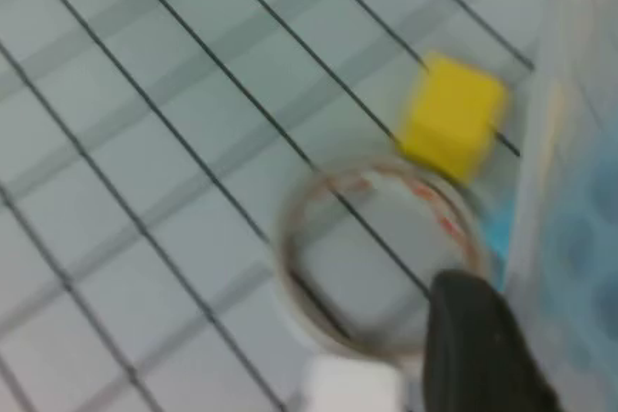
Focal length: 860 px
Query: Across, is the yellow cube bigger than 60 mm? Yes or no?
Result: No
